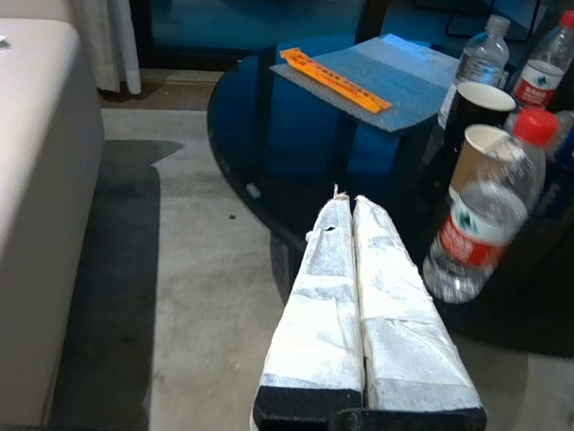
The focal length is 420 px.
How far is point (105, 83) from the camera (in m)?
1.463
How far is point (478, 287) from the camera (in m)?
0.451
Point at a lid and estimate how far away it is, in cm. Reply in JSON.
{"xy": [535, 125], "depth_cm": 33.1}
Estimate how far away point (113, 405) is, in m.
0.754
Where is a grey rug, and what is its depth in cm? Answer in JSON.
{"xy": [177, 309], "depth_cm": 91.7}
